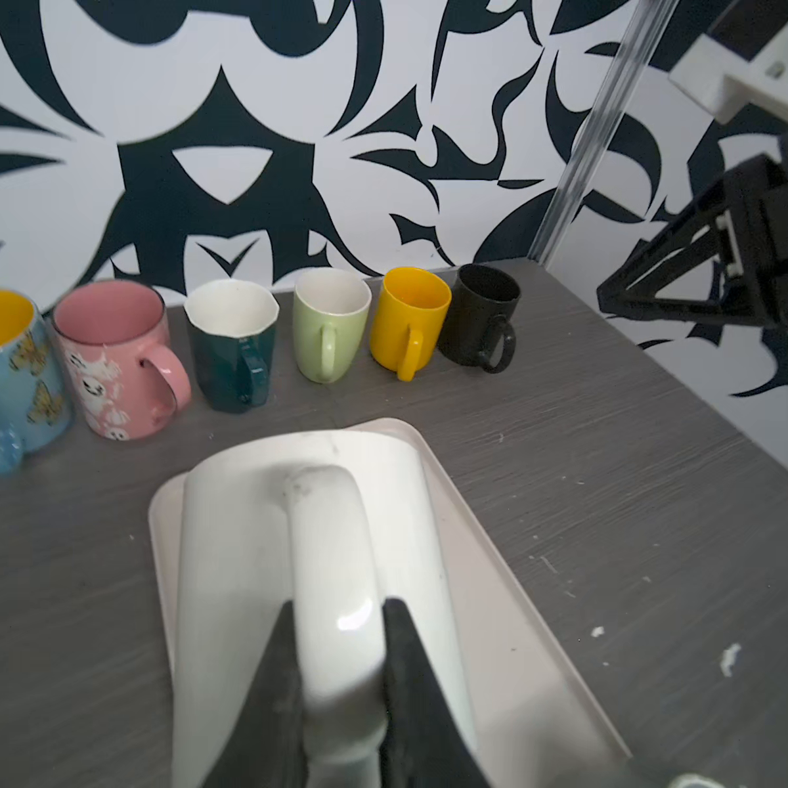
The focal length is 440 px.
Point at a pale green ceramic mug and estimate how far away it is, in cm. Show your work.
Position in the image: (330, 293)
Edge pixels: (294, 319), (363, 332)
Size in pixels = sqrt((363 - 294)**2 + (332 - 319)**2) = 70 px
Actual size ~ 7.3 cm
Distance = focal length * actual size / size in pixels = 440 * 7.3 / 70 = 45.9 cm
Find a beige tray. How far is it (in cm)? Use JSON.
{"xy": [544, 729], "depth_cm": 31.1}
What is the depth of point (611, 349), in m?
0.65
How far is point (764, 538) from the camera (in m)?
0.46
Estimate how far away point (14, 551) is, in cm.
34.1
